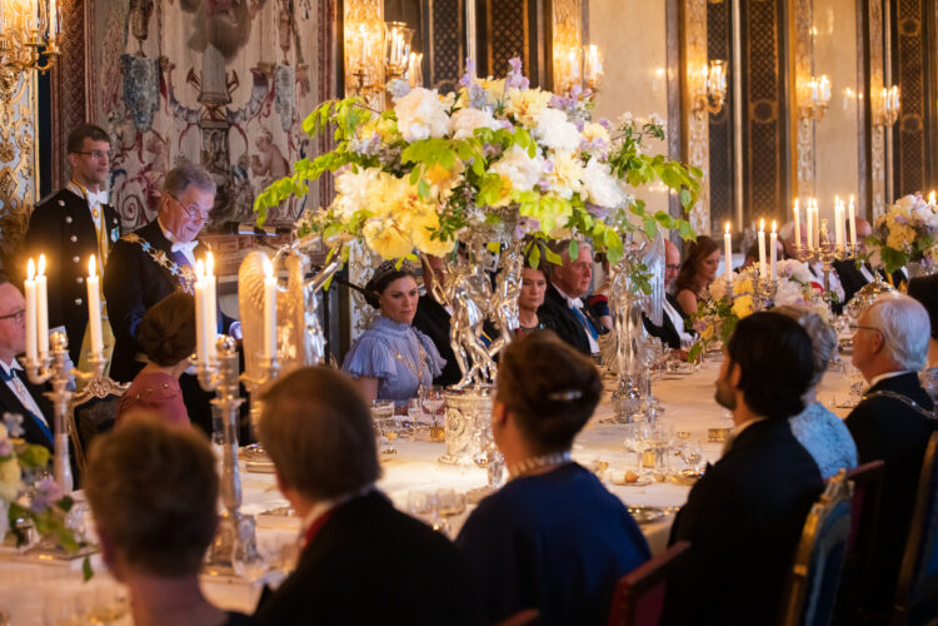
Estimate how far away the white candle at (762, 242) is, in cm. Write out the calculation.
Endpoints: (760, 218), (763, 273)
Real size ≈ 21.1 cm
Size in the image = √((763 - 760)² + (273 - 218)²) = 55 px
Focal length ≈ 1280 px
Distance = focal length · real size / size in the image = 1280 · 21.1 / 55 = 491.1 cm
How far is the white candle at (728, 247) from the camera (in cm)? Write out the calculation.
Endpoints: (726, 221), (729, 280)
Real size ≈ 22.7 cm
Size in the image = √((729 - 726)² + (280 - 221)²) = 59 px
Distance = focal length · real size / size in the image = 1280 · 22.7 / 59 = 492.5 cm
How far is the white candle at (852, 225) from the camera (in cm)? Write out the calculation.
Endpoints: (850, 195), (853, 249)
Real size ≈ 25.9 cm
Size in the image = √((853 - 850)² + (249 - 195)²) = 54 px
Distance = focal length · real size / size in the image = 1280 · 25.9 / 54 = 613.9 cm
